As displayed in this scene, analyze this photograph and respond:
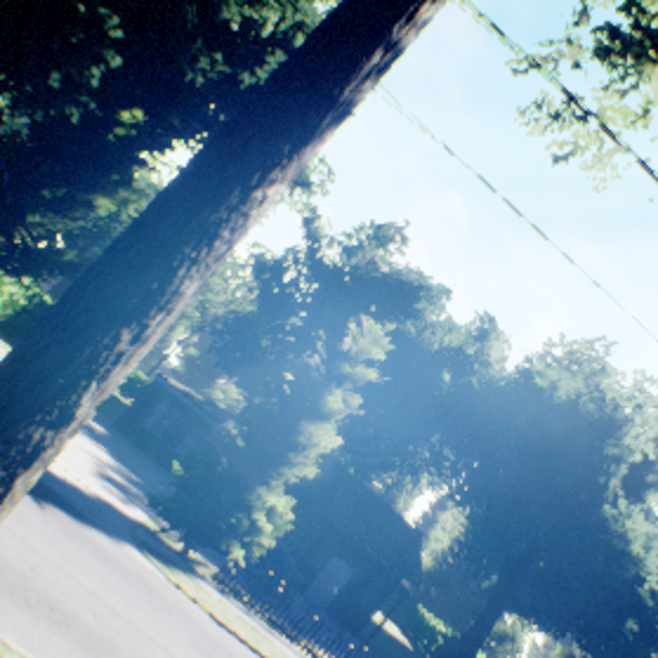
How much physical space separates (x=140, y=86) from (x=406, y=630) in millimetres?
43261

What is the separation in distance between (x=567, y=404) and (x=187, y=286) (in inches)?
1619

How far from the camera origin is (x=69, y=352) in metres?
4.35

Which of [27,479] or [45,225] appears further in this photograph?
[45,225]

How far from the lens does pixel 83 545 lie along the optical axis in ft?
54.2

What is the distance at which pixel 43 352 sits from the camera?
14.3ft

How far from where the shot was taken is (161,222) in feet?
15.0

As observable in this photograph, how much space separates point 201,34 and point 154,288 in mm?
45146

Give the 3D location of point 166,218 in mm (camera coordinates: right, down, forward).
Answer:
(-872, -607, 4564)

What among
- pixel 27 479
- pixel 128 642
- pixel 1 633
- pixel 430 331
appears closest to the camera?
pixel 27 479

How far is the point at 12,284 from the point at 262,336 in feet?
96.6

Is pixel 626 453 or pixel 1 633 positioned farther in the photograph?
pixel 626 453

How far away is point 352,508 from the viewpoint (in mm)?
35933

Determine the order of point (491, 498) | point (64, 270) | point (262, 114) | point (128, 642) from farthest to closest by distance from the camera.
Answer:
point (64, 270), point (491, 498), point (128, 642), point (262, 114)

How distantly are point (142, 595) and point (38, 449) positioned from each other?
513 inches

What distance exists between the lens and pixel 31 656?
32.8ft

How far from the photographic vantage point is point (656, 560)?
33.4 m

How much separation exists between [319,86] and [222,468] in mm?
19628

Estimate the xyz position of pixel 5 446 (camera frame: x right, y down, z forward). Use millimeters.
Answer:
(-1623, 635, 4240)

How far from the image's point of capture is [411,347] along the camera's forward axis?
181 feet

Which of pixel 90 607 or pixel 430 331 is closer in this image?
pixel 90 607

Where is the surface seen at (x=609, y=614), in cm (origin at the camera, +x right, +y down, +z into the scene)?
(1473, 1502, 3670)

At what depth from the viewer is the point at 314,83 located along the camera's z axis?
4815 millimetres
